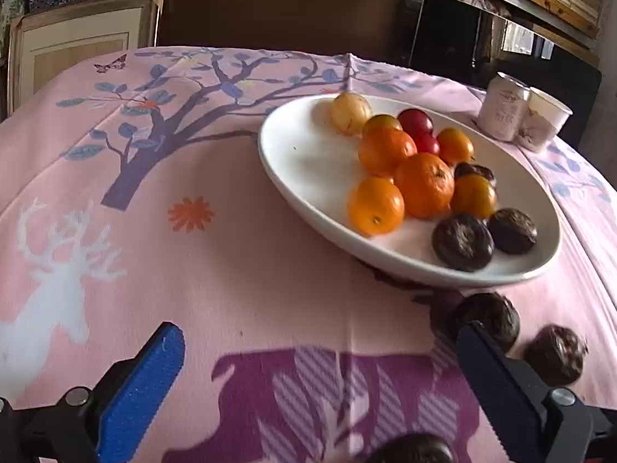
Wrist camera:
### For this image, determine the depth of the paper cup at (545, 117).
385 mm.

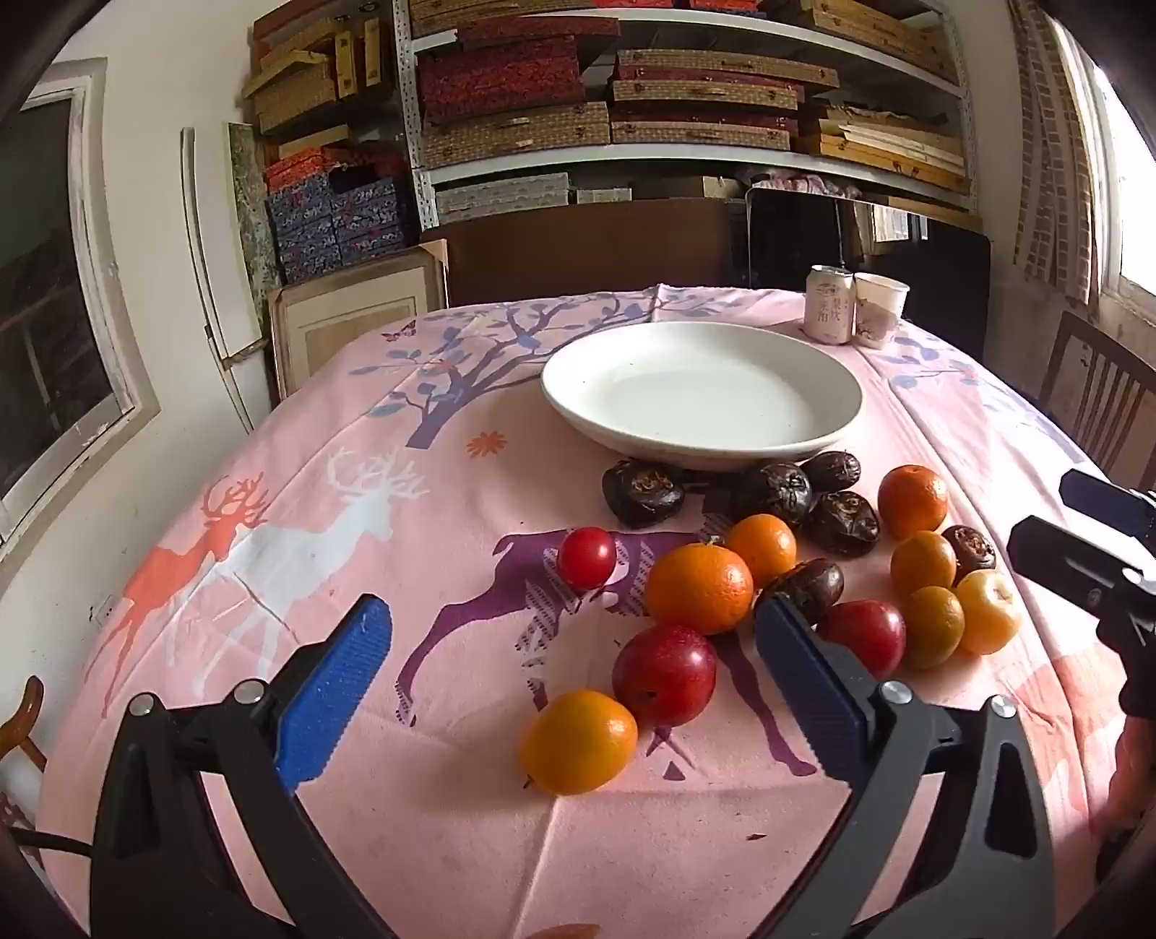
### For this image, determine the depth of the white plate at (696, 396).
355 mm.

